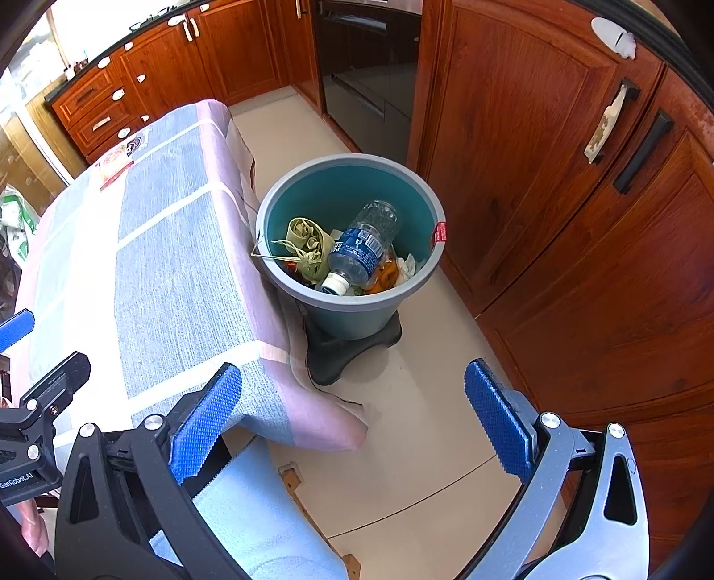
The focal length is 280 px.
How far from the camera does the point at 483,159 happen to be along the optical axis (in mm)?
369

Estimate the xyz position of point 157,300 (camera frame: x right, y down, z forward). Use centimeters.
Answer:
(-19.3, 1.3, 22.1)

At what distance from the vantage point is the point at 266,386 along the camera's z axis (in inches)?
7.64

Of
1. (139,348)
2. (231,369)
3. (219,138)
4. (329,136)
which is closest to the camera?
(231,369)

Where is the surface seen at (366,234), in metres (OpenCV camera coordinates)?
(0.016, -0.068, 0.346)

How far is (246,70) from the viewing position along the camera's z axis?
3.258 ft

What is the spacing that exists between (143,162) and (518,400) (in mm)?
550

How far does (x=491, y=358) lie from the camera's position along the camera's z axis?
2.068 ft

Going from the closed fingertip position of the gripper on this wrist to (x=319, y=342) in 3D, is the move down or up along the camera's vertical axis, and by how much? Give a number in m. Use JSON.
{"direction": "down", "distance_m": 0.075}

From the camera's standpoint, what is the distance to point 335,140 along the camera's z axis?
1018mm

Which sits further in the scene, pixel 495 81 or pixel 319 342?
pixel 319 342

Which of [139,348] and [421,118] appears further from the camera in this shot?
[421,118]

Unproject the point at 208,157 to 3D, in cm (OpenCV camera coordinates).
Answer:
(-19.9, -17.9, 30.9)

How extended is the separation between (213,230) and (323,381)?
0.465 m

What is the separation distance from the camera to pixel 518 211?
0.352 meters

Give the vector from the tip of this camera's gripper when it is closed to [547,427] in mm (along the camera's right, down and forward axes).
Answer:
(56, 5, -72)

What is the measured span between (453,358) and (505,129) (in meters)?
0.530

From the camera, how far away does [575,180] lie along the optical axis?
22.9 cm

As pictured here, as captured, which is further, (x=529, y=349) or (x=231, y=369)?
(x=529, y=349)

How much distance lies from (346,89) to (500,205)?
0.616 metres

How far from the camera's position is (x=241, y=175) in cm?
44.7

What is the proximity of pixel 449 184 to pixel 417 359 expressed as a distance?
1.349 feet

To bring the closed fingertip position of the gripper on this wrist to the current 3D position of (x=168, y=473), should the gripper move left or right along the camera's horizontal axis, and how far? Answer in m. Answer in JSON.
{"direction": "left", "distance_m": 0.046}

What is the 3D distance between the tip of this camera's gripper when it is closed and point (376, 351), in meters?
0.548

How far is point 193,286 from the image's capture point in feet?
0.733

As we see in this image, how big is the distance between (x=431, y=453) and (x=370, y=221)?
542 mm

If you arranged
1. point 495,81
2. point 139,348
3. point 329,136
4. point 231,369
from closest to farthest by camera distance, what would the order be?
point 231,369 → point 139,348 → point 495,81 → point 329,136
